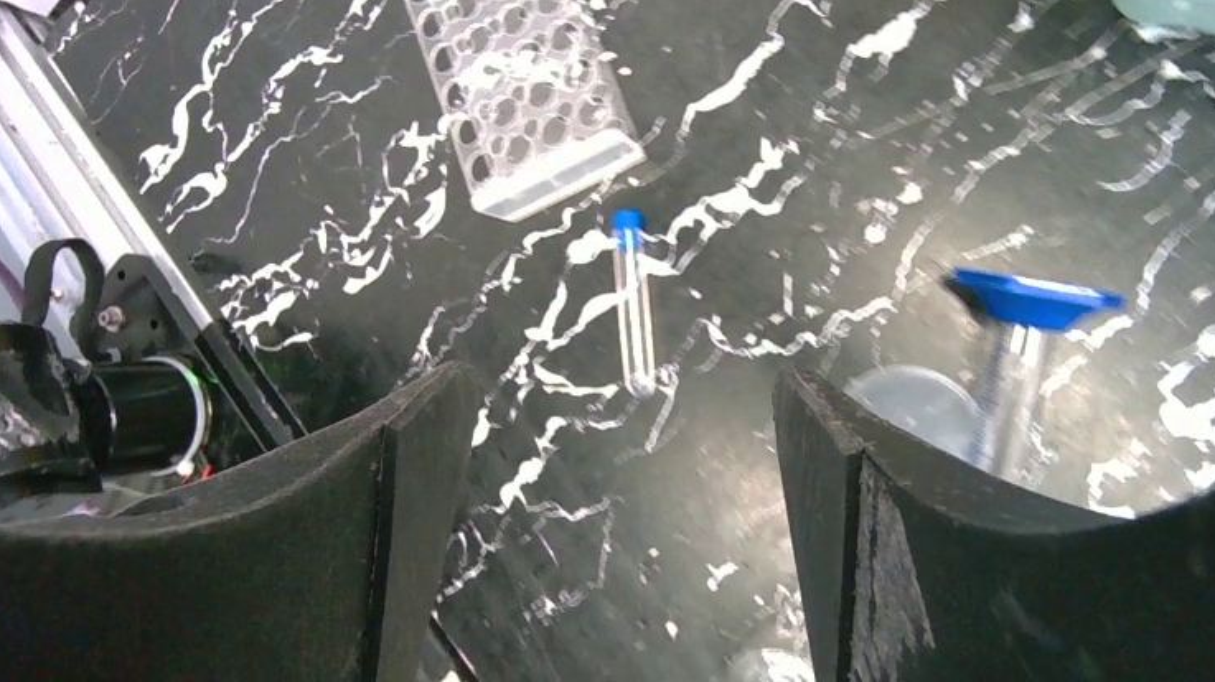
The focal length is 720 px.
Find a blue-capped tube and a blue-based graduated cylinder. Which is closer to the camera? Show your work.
Blue-capped tube: at (633, 294), depth ≈ 33.4 cm
Blue-based graduated cylinder: at (973, 425), depth ≈ 29.0 cm
Compare the depths: 29.0 < 33.4
Closer: blue-based graduated cylinder
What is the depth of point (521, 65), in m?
0.344
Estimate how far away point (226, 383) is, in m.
0.399
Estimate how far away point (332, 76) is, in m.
0.389
